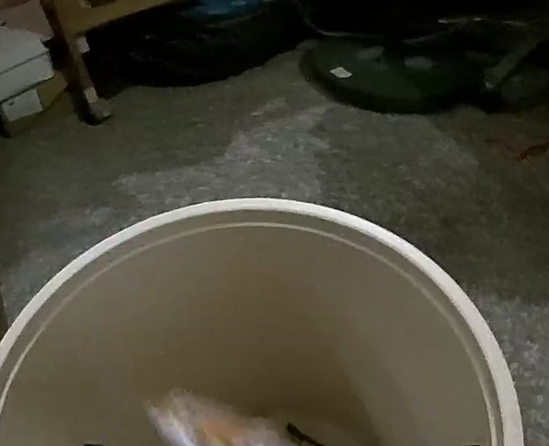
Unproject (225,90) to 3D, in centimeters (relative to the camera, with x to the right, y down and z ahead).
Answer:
(-9.8, -26.9, 103.4)

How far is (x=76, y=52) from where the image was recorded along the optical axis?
0.913 meters

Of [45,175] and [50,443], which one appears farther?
[45,175]

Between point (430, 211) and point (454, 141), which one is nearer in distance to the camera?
point (430, 211)

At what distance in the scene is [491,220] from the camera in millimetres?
749

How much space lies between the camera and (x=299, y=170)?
2.801 feet

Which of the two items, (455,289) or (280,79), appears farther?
(280,79)

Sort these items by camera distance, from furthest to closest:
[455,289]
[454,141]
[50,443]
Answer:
[454,141] > [50,443] > [455,289]

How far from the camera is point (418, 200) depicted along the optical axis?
78.7 cm

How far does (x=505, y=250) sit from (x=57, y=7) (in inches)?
33.72

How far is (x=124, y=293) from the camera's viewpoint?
29.4 cm

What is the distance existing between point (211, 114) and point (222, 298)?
71.1 centimetres

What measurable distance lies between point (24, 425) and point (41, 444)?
0.020 meters

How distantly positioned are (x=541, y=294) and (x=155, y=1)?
829 millimetres

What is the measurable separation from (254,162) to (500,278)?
436mm

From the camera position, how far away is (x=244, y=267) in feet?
1.016

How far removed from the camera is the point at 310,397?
15.97 inches

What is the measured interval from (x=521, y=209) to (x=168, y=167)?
587 mm

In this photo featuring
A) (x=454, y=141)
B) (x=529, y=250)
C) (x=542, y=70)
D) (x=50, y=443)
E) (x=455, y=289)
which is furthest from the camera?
(x=542, y=70)

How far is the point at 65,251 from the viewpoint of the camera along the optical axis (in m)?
0.784

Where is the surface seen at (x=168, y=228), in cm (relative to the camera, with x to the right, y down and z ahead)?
(-5.8, 0.2, 28.6)

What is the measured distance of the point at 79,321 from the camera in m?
0.278

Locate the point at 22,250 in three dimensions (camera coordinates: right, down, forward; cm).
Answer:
(-41.6, 3.2, 79.5)
